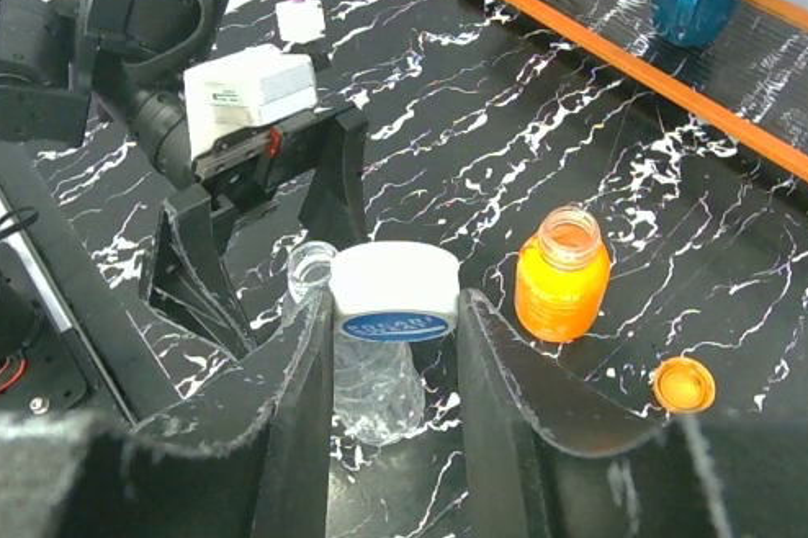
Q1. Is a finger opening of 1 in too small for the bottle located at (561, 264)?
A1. yes

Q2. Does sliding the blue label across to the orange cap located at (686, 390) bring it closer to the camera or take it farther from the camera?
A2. farther

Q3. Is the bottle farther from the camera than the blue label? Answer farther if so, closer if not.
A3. farther

